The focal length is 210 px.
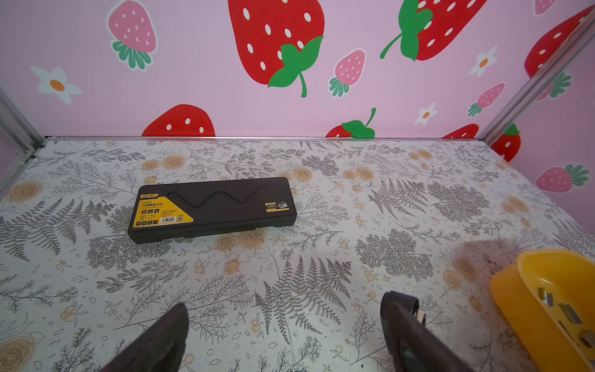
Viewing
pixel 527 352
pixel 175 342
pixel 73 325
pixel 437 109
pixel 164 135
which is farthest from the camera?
pixel 437 109

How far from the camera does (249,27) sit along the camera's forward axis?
1.224 feet

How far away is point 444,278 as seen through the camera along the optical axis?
34.0cm

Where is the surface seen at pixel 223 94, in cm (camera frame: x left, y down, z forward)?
(14.1, -20.1, 44.6)

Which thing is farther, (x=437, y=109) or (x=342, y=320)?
(x=437, y=109)

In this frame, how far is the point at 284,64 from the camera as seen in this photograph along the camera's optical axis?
16.81 inches

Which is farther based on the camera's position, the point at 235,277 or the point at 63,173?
the point at 63,173

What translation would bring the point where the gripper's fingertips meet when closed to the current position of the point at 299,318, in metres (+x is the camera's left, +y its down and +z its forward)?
(-0.015, 0.102, 0.182)

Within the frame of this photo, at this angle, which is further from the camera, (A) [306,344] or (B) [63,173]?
(B) [63,173]

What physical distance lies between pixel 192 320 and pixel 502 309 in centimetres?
44.3

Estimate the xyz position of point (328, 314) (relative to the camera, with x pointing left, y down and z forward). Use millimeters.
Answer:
(-54, 153, 283)

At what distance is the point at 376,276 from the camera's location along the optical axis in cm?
32.6

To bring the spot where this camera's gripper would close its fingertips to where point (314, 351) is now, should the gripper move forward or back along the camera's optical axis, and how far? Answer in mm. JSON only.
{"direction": "forward", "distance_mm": 162}

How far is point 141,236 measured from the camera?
29.6 centimetres

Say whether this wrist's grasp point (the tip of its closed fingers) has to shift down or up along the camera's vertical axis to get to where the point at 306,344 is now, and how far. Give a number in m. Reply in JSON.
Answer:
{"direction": "down", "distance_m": 0.123}

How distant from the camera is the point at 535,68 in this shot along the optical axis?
1.783ft

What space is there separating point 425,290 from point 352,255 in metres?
0.120

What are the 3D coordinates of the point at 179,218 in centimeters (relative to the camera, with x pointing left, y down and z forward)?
(16.5, 3.3, 31.3)

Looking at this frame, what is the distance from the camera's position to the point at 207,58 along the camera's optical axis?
393 millimetres

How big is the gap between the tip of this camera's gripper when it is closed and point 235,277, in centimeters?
22.4

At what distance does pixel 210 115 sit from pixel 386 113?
0.451 metres

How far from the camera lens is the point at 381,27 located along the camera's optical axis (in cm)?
41.2

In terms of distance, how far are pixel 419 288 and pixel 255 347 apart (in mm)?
257

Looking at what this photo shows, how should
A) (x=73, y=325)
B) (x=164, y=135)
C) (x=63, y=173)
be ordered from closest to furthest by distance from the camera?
(x=73, y=325), (x=63, y=173), (x=164, y=135)

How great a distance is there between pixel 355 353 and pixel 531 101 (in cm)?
80.1

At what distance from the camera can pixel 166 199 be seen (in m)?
0.330

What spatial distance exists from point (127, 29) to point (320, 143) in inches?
16.26
